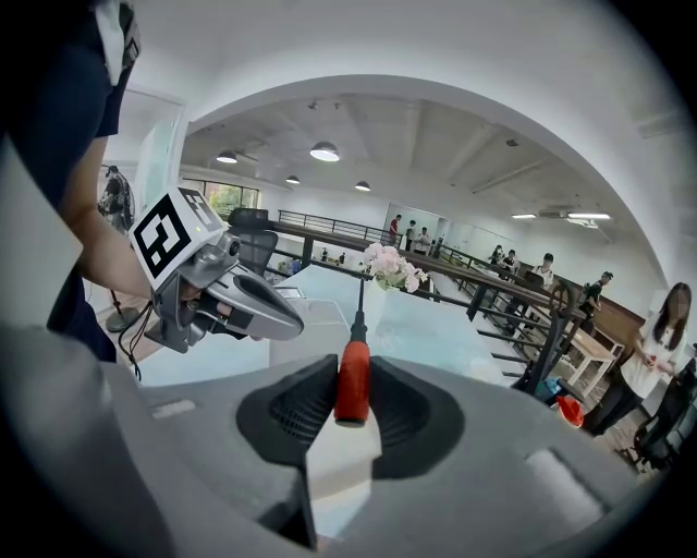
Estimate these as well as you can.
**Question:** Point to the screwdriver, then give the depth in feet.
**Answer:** column 352, row 375, 0.3 ft

